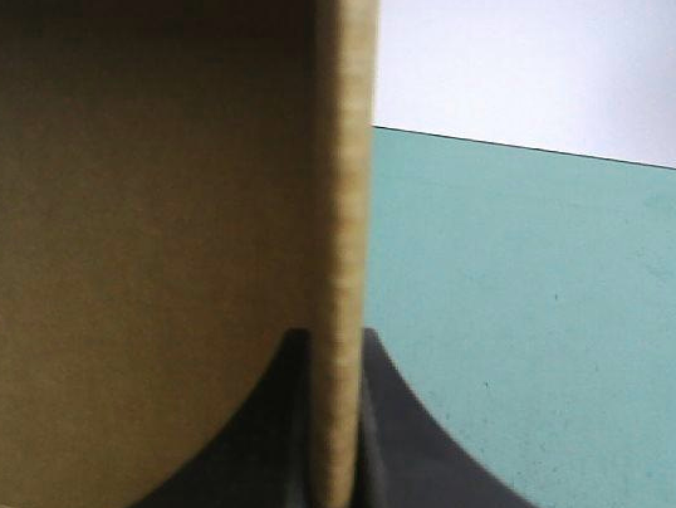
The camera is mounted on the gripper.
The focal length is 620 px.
Nearer to camera: point <528, 9>, or point <132, 78>? -> Point <132, 78>.
Camera distance of point <615, 289>? -> Approx. 18.5 inches.
depth of point <503, 297> -> Approx. 18.3 inches.
